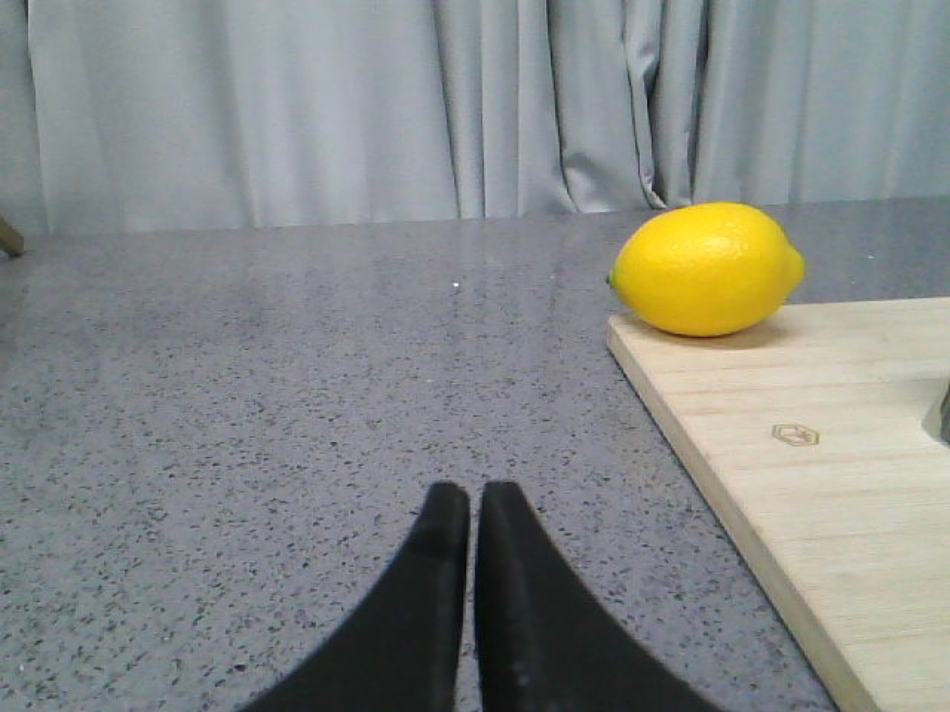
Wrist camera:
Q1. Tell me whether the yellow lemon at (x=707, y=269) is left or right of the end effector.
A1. Right

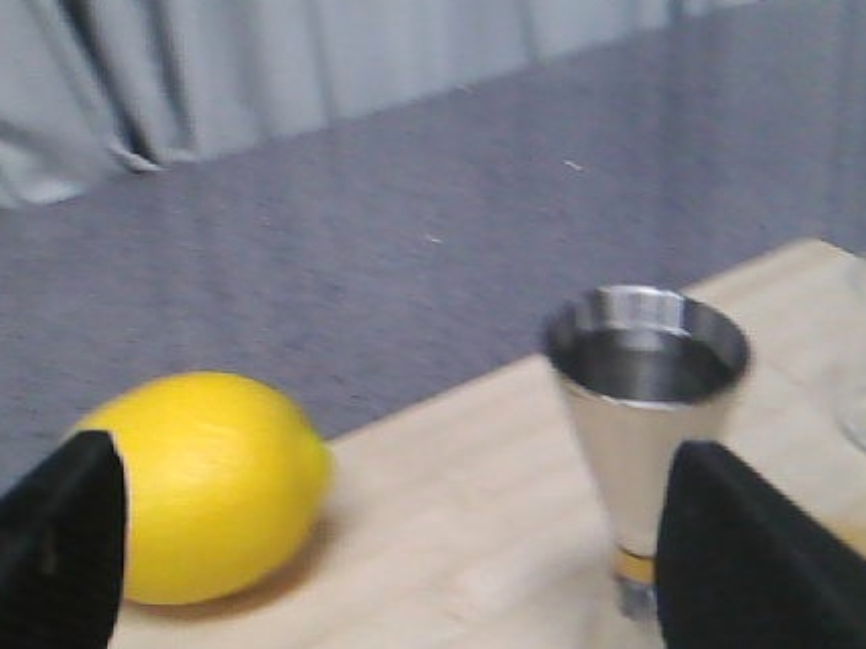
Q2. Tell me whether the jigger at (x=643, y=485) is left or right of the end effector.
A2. Right

